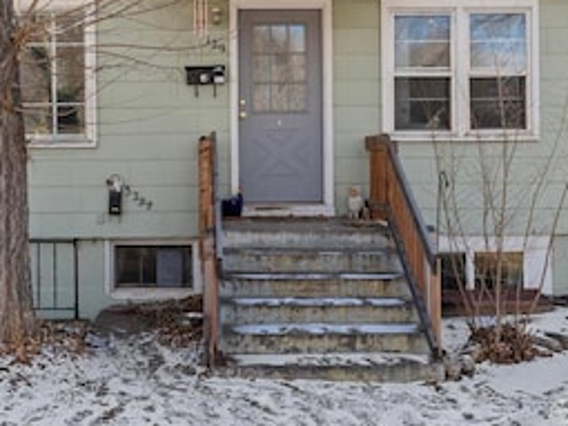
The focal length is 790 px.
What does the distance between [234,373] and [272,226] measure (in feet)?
5.93

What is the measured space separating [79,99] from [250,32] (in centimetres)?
185

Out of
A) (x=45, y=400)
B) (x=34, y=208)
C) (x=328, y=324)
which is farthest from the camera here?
(x=34, y=208)

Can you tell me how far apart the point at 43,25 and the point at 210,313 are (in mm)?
2571

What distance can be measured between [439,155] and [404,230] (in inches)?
63.9

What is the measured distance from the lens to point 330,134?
314 inches

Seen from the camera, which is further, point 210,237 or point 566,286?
point 566,286

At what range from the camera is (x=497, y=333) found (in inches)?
242

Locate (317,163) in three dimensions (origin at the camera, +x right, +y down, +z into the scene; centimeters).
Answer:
(32, -50, 805)

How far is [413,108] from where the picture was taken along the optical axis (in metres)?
8.15

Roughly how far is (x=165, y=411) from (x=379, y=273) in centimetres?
241

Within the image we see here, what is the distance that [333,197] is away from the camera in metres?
8.01

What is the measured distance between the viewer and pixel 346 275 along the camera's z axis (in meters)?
6.45

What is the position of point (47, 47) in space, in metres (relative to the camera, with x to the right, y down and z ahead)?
(-2.36, -1.65, 7.71)

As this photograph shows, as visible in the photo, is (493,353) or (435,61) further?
(435,61)

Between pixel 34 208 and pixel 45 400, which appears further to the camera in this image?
pixel 34 208

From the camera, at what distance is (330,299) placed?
6269 mm

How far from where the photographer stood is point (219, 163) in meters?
7.94

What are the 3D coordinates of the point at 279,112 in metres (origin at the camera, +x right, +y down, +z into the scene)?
(-0.06, -1.01, 8.02)

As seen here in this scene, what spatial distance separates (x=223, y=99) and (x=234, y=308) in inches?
102

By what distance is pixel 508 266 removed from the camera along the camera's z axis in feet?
27.5

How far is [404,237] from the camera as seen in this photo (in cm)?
671

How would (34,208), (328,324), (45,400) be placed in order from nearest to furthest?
1. (45,400)
2. (328,324)
3. (34,208)
